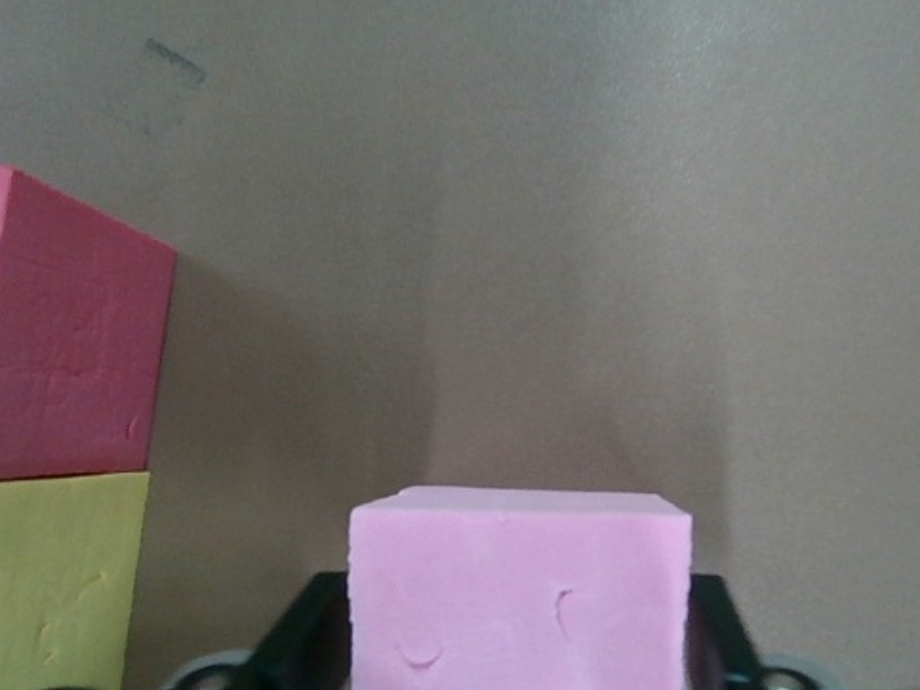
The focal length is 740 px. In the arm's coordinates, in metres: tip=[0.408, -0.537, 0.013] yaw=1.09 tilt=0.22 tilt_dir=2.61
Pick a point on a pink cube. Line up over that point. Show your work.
Pink cube: pixel (519, 639)
Spot straight below the gripper: (517, 630)
Offset right in the picture: about 0.003 m
Offset up in the picture: about 0.007 m
Picture right, in the arm's axes = (cos(yaw), sin(yaw)) = (cos(1.09), sin(1.09)) = (0.462, 0.887)
Picture up, in the arm's axes = (-sin(yaw), cos(yaw)) = (-0.887, 0.462)
Move = offset right * picture right + offset up * picture up = 0.003 * (0.462, 0.887) + 0.007 * (-0.887, 0.462) = (-0.005, 0.006) m
Goal = tip + move = (0.408, -0.537) + (-0.005, 0.006) = (0.403, -0.531) m
Length of the move = sqrt((-0.005)^2 + 0.006^2) = 0.008 m
Lined up before moving (within 0.02 m)? 0.008 < 0.02, so yes
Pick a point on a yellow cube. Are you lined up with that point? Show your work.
Yellow cube: pixel (40, 591)
Spot straight below the gripper: (517, 630)
Offset right in the picture: about -0.095 m
Offset up in the picture: about 0.012 m
Picture right, in the arm's axes = (cos(yaw), sin(yaw)) = (cos(1.09), sin(1.09)) = (0.462, 0.887)
Picture up, in the arm's axes = (-sin(yaw), cos(yaw)) = (-0.887, 0.462)
Move = offset right * picture right + offset up * picture up = -0.095 * (0.462, 0.887) + 0.012 * (-0.887, 0.462) = (-0.055, -0.079) m
Goal = tip + move = (0.408, -0.537) + (-0.055, -0.079) = (0.353, -0.616) m
Length of the move = sqrt((-0.055)^2 + (-0.079)^2) = 0.096 m
Lined up (within 0.02 m)? 0.096 >= 0.02, so no
